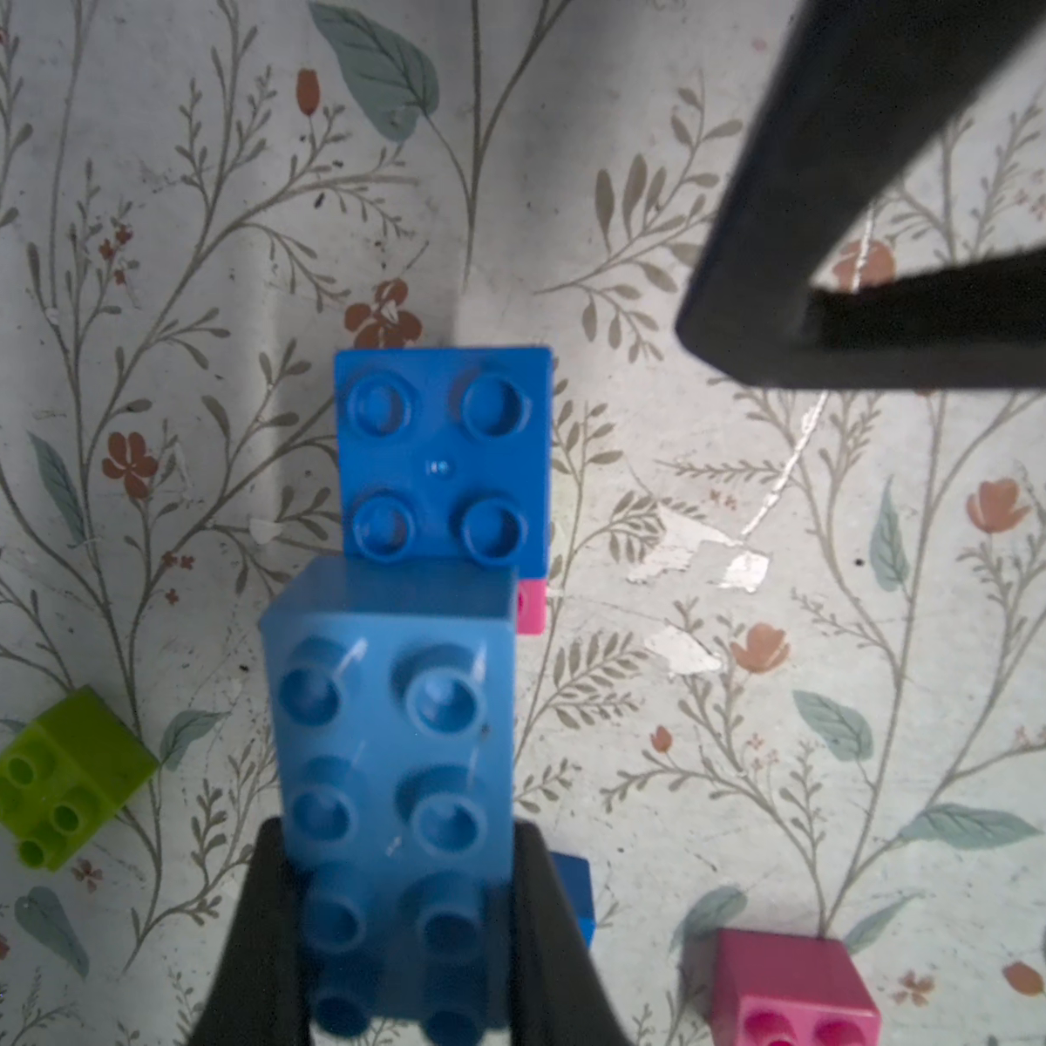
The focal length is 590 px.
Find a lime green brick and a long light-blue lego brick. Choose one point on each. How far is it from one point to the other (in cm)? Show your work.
Lime green brick: at (59, 782), depth ~ 15.5 cm
Long light-blue lego brick: at (390, 641), depth ~ 6.8 cm
Difference across the image ~ 11.0 cm
Depth difference = 15.5 - 6.8 = 8.7 cm
Total distance = sqrt(difference across the image**2 + depth difference**2) = sqrt(11.0**2 + 8.7**2) = 14.0 cm
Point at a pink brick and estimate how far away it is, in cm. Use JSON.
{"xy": [791, 996], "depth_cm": 14.1}
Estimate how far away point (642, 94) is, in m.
0.123
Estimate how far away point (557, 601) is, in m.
0.147
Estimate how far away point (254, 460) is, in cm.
15.0
